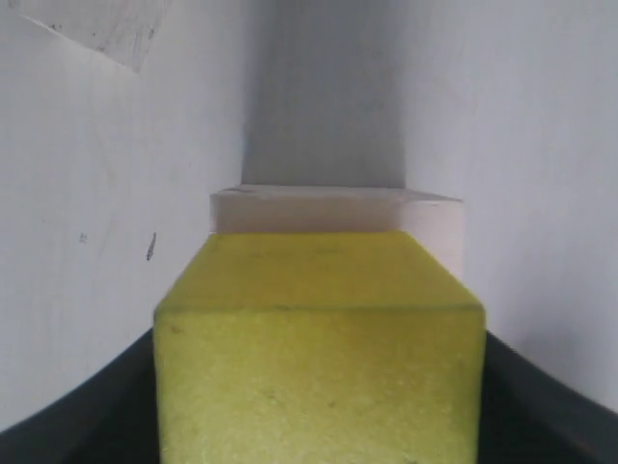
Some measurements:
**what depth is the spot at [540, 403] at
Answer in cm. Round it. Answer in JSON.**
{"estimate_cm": 7}

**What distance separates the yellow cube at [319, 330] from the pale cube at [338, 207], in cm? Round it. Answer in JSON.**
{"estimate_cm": 7}

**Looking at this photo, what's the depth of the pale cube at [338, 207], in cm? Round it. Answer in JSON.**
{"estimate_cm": 15}

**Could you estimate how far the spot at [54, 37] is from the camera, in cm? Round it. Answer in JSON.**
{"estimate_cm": 22}

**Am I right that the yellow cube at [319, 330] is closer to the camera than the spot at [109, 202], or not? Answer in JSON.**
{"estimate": true}

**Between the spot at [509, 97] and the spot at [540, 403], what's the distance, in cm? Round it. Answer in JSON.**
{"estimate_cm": 19}

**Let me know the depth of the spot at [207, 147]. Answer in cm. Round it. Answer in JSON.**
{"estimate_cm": 23}

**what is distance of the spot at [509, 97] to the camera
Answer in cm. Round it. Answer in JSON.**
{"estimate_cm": 23}

